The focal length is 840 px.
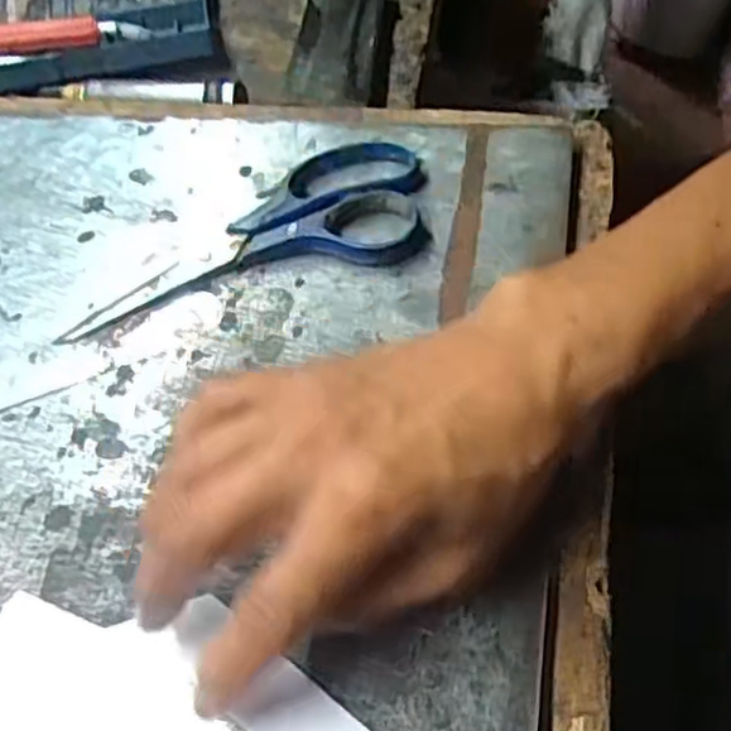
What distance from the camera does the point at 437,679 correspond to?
276 millimetres

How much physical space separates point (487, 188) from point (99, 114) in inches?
8.68

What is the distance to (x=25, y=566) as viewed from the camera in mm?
319

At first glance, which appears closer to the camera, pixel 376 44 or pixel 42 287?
pixel 42 287

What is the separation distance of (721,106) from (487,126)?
1717 millimetres

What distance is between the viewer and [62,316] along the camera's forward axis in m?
0.39

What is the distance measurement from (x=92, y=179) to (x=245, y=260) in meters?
0.11

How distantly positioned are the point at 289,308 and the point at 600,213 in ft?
0.51

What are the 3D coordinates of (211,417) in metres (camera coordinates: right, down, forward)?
(-0.048, 0.017, 0.274)

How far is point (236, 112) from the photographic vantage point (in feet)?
1.53

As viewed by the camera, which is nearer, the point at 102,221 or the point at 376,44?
the point at 102,221

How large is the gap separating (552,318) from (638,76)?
6.529 feet

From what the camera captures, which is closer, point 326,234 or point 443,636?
point 443,636

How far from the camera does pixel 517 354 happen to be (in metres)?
0.27

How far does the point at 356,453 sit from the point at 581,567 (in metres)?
0.11

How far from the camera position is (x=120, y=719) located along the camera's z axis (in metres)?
0.28

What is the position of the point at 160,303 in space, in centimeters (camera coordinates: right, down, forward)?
(-9.0, -2.7, 38.7)

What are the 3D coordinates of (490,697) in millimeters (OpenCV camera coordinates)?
(41, 109, 269)

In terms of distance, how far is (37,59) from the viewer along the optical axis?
0.52 m

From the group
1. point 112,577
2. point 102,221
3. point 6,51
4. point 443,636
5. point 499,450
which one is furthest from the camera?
point 6,51

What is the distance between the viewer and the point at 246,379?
0.28m

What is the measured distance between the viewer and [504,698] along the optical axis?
10.58 inches

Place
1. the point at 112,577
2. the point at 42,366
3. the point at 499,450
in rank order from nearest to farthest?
the point at 499,450, the point at 112,577, the point at 42,366
